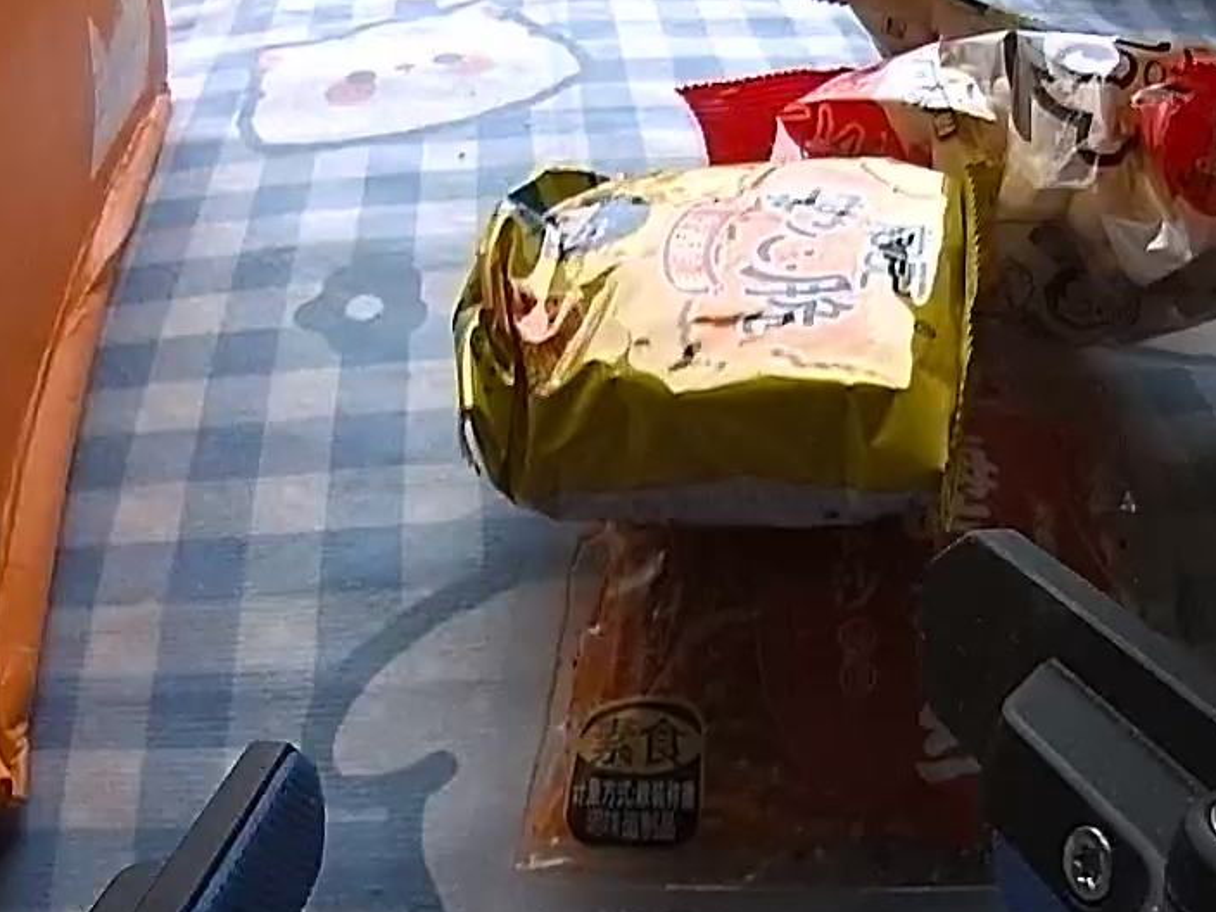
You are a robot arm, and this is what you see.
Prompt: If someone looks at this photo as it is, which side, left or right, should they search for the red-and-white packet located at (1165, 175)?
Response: right

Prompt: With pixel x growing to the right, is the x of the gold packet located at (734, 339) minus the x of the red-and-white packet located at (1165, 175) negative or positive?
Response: negative

